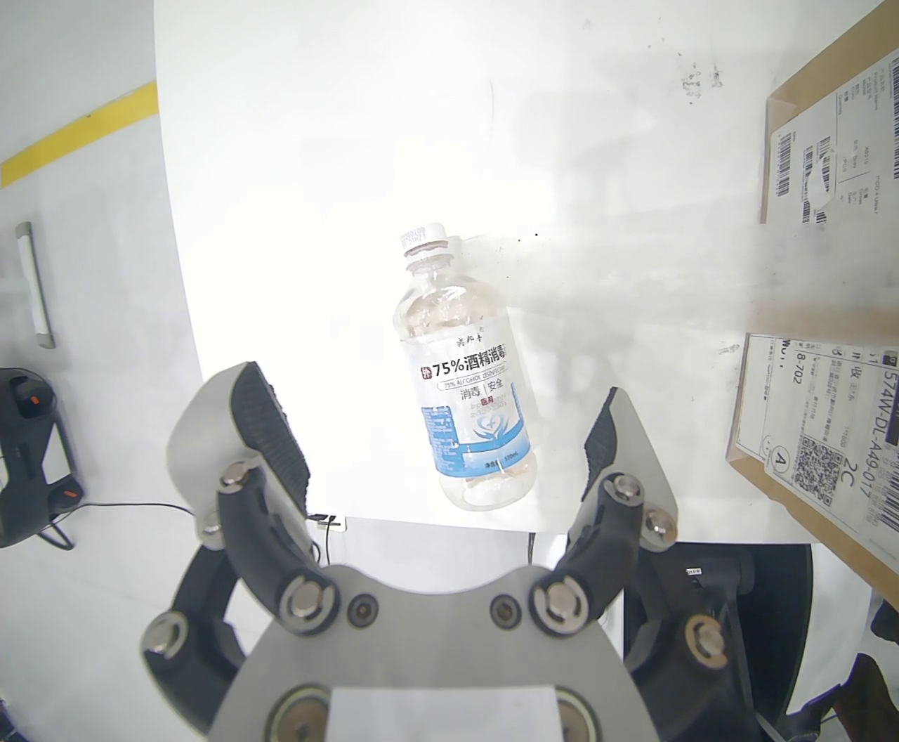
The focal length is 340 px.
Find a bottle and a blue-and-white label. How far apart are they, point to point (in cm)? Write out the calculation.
Bottle: pixel (454, 328), depth ~ 18.4 cm
Blue-and-white label: pixel (466, 372), depth ~ 18.8 cm
Offset across the image ~ 2.5 cm
Depth offset = 18.8 - 18.4 = 0.4 cm
Distance = sqrt(offset across the image**2 + depth offset**2) = sqrt(2.5**2 + 0.4**2) = 2.5 cm
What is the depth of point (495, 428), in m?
0.197
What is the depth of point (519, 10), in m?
0.196
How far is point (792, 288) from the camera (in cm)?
16.7
